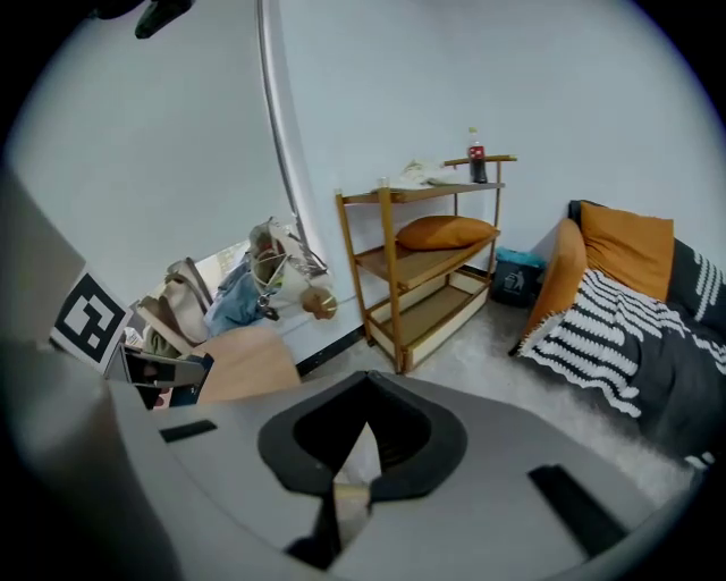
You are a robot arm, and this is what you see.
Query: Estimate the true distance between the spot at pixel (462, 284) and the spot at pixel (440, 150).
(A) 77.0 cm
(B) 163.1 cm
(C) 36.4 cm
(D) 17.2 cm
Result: (A)
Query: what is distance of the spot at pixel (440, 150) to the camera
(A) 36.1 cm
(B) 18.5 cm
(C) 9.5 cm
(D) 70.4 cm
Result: (D)
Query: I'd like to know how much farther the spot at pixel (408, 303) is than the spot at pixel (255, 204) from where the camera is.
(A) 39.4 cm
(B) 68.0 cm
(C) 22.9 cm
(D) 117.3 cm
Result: (A)
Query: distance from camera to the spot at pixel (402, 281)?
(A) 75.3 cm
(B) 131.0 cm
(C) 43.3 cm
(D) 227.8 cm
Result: (C)
